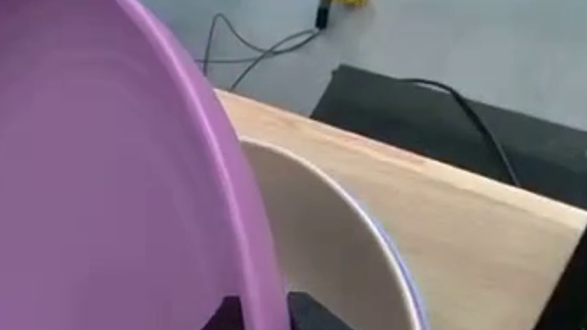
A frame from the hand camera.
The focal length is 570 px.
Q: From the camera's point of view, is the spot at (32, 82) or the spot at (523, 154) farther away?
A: the spot at (523, 154)
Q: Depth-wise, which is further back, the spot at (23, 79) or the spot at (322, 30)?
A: the spot at (322, 30)
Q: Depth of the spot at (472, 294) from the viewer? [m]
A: 0.212 m
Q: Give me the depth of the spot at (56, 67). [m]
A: 0.158 m
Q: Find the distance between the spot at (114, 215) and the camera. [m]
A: 0.152 m
